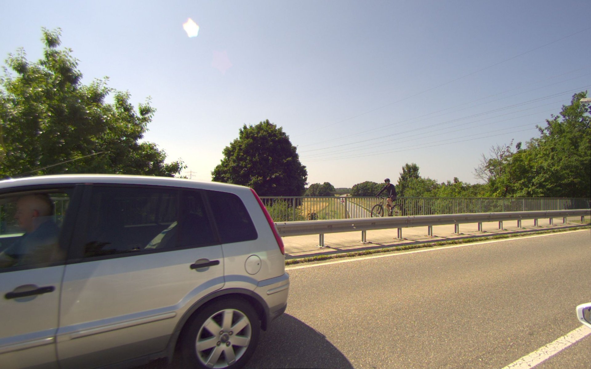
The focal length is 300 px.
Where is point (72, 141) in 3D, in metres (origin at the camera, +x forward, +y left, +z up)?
(9.69, 7.21, 1.37)

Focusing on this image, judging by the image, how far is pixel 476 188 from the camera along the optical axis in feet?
110

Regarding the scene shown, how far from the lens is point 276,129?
41.6m

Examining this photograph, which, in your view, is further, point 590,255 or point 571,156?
point 571,156

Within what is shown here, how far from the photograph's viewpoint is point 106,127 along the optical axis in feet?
33.4

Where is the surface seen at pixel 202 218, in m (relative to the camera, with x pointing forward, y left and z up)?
(2.59, 0.81, -0.26)

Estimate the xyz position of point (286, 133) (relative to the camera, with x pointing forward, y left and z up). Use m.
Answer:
(44.23, 1.59, 7.49)

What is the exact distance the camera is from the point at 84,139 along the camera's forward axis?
9919 millimetres

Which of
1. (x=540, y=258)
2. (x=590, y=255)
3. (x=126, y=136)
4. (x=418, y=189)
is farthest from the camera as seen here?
(x=418, y=189)

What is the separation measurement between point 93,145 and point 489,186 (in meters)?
30.4

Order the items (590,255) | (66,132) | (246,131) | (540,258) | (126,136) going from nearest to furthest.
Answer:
(540,258) → (590,255) → (66,132) → (126,136) → (246,131)

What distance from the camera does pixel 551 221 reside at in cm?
1312

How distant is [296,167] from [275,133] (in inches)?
230

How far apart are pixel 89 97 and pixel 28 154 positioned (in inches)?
112

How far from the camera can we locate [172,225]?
11.7 ft

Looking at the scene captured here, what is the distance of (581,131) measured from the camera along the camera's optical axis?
1060 inches

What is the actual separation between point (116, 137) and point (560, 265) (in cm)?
1437

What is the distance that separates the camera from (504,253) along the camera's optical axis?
6898 mm

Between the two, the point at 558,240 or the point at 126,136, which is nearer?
the point at 558,240

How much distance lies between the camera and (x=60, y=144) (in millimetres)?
9659

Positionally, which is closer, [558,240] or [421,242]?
[421,242]

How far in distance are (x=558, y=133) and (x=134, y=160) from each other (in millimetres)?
35457

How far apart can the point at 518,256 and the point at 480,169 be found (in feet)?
86.5
